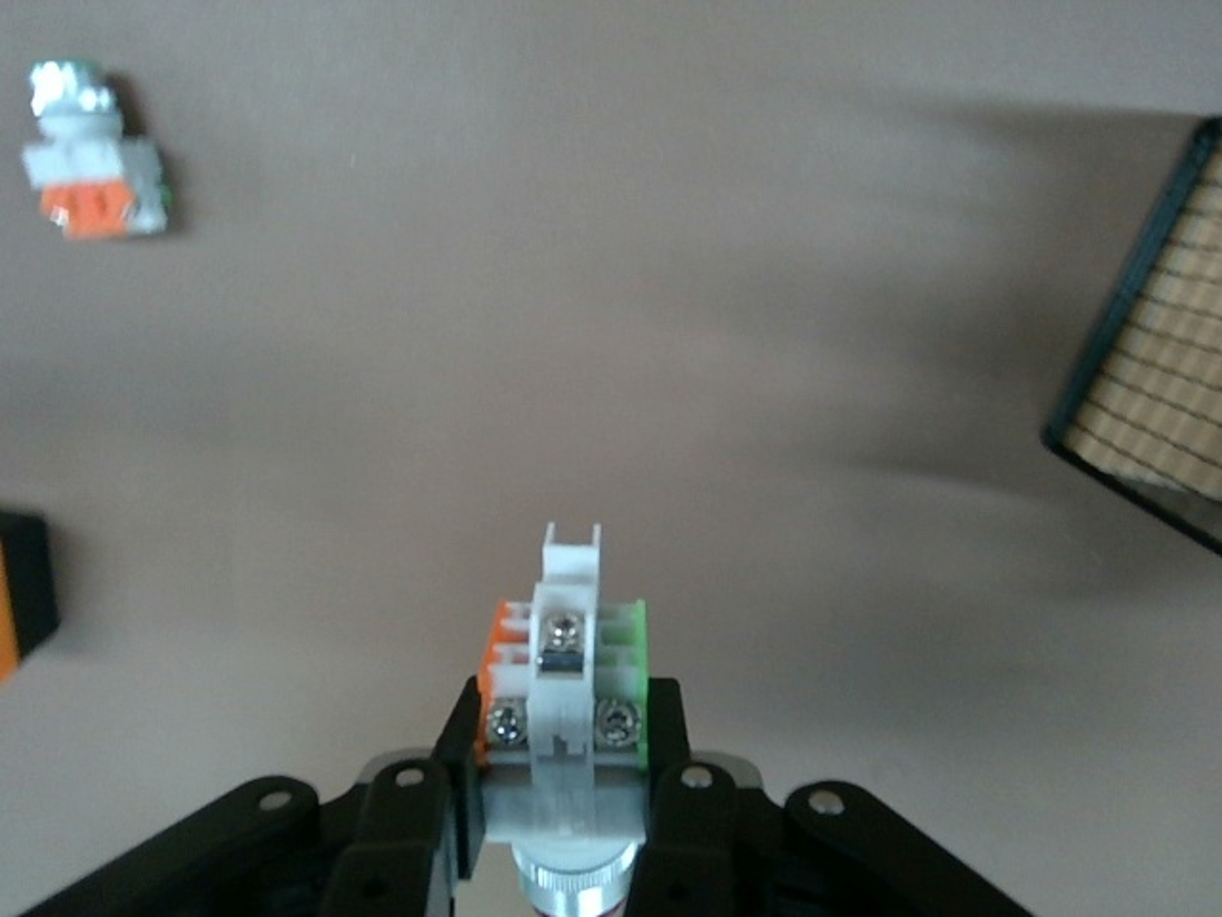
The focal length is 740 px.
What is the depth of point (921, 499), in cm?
38.5
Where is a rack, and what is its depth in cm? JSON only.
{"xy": [1146, 402], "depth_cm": 32.7}
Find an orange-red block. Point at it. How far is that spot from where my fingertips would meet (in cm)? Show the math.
Where the fingertips would meet: pixel (570, 746), depth ≈ 16.4 cm
Orange-red block: pixel (94, 161), depth ≈ 29.1 cm
Ahead = object depth - fingertip depth = 29.1 - 16.4 = 12.7 cm
Right of the fingertips ≈ -19.7 cm
Down from the fingertips ≈ -18.3 cm
Straight-line distance = √(ahead² + right² + down²) = √(12.7² + (-19.7)² + (-18.3)²) = 29.7 cm
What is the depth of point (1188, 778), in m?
0.47
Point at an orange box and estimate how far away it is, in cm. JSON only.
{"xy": [10, 608], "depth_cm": 36.6}
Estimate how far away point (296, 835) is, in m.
0.11
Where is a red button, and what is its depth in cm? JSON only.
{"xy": [568, 669], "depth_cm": 12.5}
